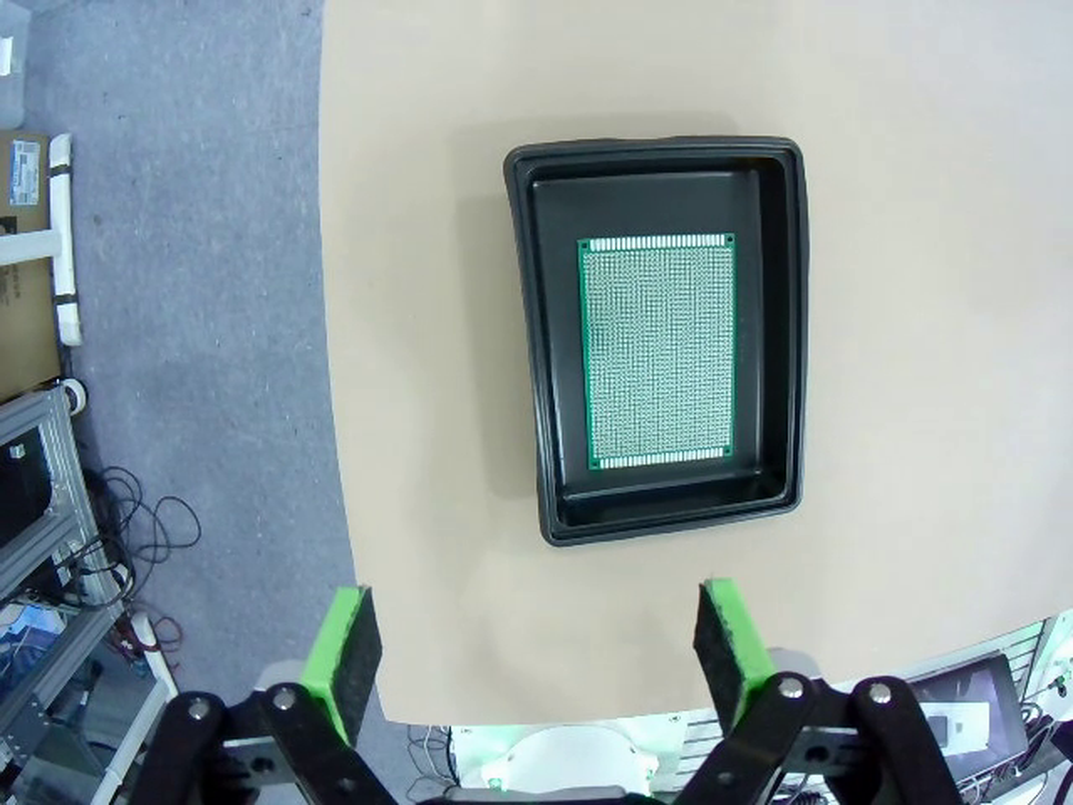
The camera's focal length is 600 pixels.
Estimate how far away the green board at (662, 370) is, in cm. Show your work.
Actual size ≈ 11.8 cm
Opposite edges: (656, 237), (667, 461)
Size in pixels = √((667 − 656)² + (461 − 237)²) = 224 px
Distance = focal length × actual size / size in pixels = 600 × 11.8 / 224 = 31.6 cm
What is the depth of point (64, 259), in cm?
103.4
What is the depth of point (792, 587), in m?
0.354
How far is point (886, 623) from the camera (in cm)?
37.3
